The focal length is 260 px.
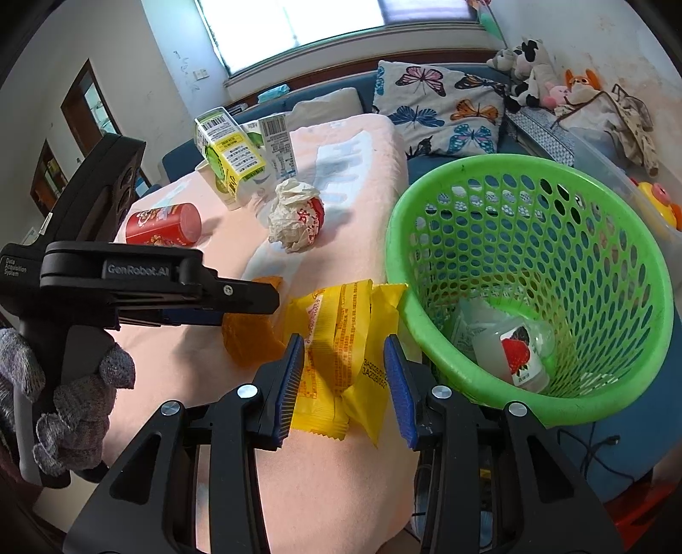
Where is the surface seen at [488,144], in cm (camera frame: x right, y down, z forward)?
(56.7, -51.3, 82.3)

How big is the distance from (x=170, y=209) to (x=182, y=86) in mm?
1754

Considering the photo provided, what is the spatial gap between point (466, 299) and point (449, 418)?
33.8cm

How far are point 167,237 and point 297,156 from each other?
0.263 metres

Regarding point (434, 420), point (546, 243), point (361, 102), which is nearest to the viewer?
point (434, 420)

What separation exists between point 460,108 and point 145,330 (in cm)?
121.7

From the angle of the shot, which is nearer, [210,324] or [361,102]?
[210,324]

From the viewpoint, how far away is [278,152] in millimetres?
278

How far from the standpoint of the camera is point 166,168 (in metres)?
1.469

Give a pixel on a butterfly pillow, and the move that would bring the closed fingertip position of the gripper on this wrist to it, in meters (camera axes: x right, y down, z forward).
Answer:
[443,106], offset (0.417, -0.740, 0.746)

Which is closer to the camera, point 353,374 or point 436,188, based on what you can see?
point 353,374

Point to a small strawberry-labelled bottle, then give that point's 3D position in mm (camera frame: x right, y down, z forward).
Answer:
(515, 353), at (188, 86, 234)

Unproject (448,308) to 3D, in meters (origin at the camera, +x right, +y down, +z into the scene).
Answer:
(0.149, 0.047, 0.354)

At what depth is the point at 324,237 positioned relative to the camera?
0.243m

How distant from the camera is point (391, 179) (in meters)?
0.292

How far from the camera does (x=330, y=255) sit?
225 mm

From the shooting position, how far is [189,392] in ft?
0.543

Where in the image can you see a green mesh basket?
(596,264)

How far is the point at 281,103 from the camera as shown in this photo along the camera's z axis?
3.809ft

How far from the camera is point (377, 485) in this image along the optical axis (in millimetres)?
107

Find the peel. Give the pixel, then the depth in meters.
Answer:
(251, 341), 0.164 meters
